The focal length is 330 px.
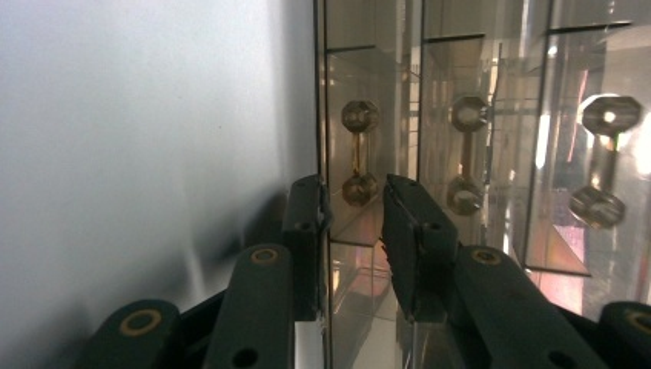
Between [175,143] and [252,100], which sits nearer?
[175,143]

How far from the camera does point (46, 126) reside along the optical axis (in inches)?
2.05

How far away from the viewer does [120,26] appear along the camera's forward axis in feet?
0.20

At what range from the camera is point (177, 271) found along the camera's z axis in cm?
7.4

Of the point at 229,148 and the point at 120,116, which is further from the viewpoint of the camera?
the point at 229,148

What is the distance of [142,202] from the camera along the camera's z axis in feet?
0.23

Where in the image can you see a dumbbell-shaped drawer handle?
(356, 154)

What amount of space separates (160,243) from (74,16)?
4.6 centimetres

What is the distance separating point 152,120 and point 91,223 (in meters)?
0.02

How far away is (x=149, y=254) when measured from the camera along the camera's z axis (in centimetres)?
7.2

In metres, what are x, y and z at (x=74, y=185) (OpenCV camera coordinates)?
(-0.043, 0.000, 0.057)

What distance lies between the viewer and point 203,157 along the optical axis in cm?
8.3

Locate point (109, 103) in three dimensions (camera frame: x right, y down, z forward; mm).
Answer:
(-39, -15, 60)

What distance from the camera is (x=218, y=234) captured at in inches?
3.41

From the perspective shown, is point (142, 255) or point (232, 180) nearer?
point (142, 255)

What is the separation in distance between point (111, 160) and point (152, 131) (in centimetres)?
1.1

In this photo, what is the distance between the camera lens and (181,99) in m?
0.07

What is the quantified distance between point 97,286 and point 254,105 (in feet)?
0.20
